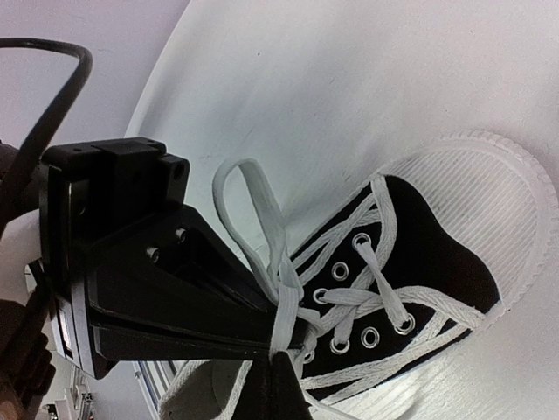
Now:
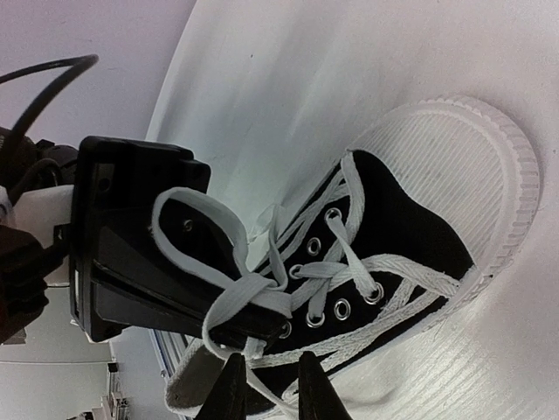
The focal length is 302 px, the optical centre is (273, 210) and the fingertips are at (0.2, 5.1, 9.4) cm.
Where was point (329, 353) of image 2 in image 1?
[353, 380]
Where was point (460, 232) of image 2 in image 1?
[494, 271]
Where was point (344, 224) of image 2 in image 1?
[374, 251]
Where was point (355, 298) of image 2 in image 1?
[385, 328]
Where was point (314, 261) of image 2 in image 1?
[341, 286]
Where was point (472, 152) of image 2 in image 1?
[512, 196]
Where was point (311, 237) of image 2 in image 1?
[336, 261]
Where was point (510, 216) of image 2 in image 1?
[537, 259]
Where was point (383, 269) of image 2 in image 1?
[416, 301]
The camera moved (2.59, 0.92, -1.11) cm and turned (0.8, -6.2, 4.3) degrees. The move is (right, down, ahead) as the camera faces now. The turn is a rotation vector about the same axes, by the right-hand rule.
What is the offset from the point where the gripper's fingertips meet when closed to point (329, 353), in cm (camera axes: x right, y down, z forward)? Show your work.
In image 1: (353, 380)
Lens distortion: too large to triangulate
Estimated depth: about 11.1 cm
Right of the camera: about 2.3 cm
Down from the camera: about 5.7 cm
Offset = (right, down, depth) - fingertips = (2.3, 5.7, 11.1) - (0.2, 5.1, 9.4) = (2.1, 0.6, 1.7) cm
Between the fingers? maybe
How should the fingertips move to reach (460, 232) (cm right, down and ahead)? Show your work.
In image 1: (494, 271)
Lens distortion: too large to triangulate
Estimated depth: about 8.8 cm
Right of the camera: about 6.3 cm
Down from the camera: about 0.7 cm
Offset = (right, down, depth) - fingertips = (6.3, 0.7, 8.8) - (0.2, 5.1, 9.4) = (6.1, -4.4, -0.6) cm
Between the fingers? no
